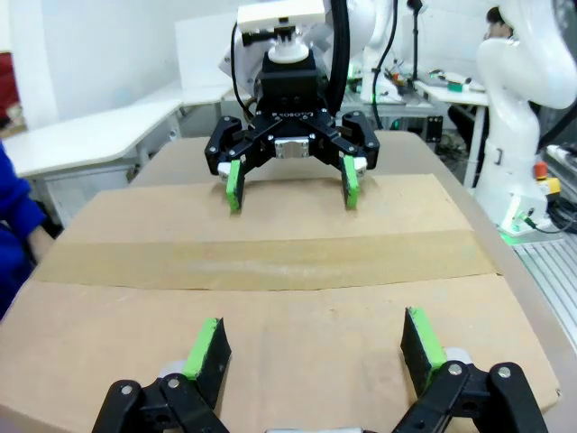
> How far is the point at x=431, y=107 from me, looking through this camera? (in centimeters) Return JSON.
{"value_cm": 145.7}
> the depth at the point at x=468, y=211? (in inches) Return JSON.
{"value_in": 16.8}
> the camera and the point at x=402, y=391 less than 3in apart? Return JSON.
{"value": false}
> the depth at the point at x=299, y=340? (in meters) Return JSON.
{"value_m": 0.147}
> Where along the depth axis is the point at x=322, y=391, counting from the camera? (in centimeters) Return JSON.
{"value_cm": 12.2}
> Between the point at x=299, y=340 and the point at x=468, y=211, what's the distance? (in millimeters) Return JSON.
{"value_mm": 385}
